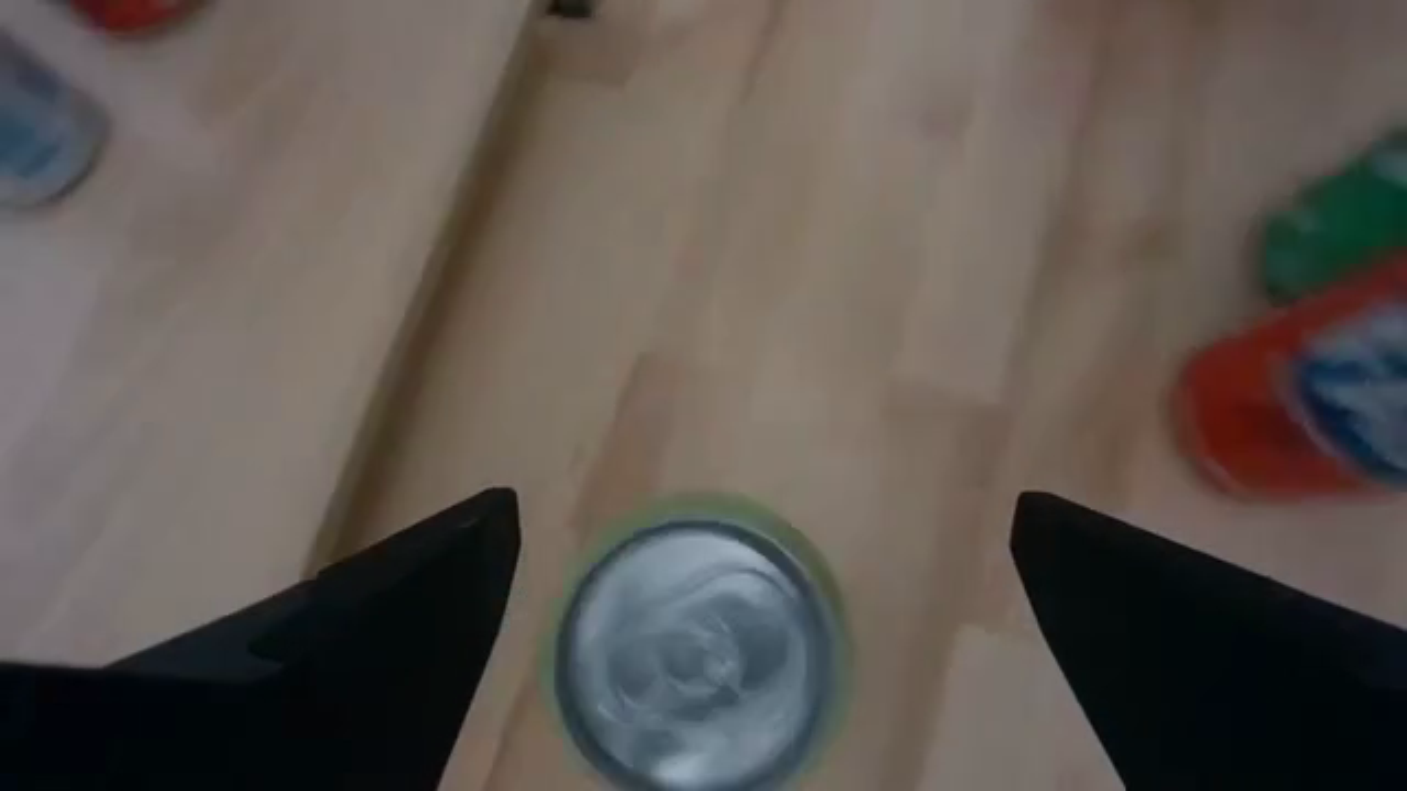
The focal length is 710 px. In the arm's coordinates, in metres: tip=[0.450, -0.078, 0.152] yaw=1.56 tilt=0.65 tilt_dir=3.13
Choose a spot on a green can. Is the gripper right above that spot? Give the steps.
Green can: at (1331, 234)
Going straight down, the gripper lands at: (759, 547)
Gap right in the image ≈ 0.197 m
Gap up in the image ≈ 0.109 m
Image right, in the arm's axes = (cos(yaw), sin(yaw)) = (cos(1.56), sin(1.56)) = (0.011, 1.000)
Image up, in the arm's axes = (-sin(yaw), cos(yaw)) = (-1.000, 0.011)
Move = gap right × image right + gap up × image up = 0.197 × (0.011, 1.000) + 0.109 × (-1.000, 0.011) = (-0.107, 0.198) m
Goal = tip + move = (0.450, -0.078) + (-0.107, 0.198) = (0.343, 0.120) m
Length of the move = √((-0.107)² + 0.198²) = 0.225 m
Lined up (within 0.02 m)? 0.225 ≥ 0.02, so no
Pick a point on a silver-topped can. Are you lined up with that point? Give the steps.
Silver-topped can: at (51, 117)
Going straight down, the gripper lands at: (759, 547)
Gap right in the image ≈ -0.228 m
Gap up in the image ≈ 0.145 m
Image right, in the arm's axes = (cos(yaw), sin(yaw)) = (cos(1.56), sin(1.56)) = (0.011, 1.000)
Image up, in the arm's axes = (-sin(yaw), cos(yaw)) = (-1.000, 0.011)
Move = gap right × image right + gap up × image up = -0.228 × (0.011, 1.000) + 0.145 × (-1.000, 0.011) = (-0.148, -0.226) m
Goal = tip + move = (0.450, -0.078) + (-0.148, -0.226) = (0.302, -0.304) m
Length of the move = √((-0.148)² + (-0.226)²) = 0.270 m
Lined up (within 0.02 m)? 0.270 ≥ 0.02, so no
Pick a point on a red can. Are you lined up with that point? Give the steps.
Red can: at (1291, 392)
Going straight down, the gripper lands at: (759, 547)
Gap right in the image ≈ 0.156 m
Gap up in the image ≈ 0.049 m
Image right, in the arm's axes = (cos(yaw), sin(yaw)) = (cos(1.56), sin(1.56)) = (0.011, 1.000)
Image up, in the arm's axes = (-sin(yaw), cos(yaw)) = (-1.000, 0.011)
Move = gap right × image right + gap up × image up = 0.156 × (0.011, 1.000) + 0.049 × (-1.000, 0.011) = (-0.047, 0.157) m
Goal = tip + move = (0.450, -0.078) + (-0.047, 0.157) = (0.403, 0.079) m
Length of the move = √((-0.047)² + 0.157²) = 0.164 m
Lined up (within 0.02 m)? 0.164 ≥ 0.02, so no
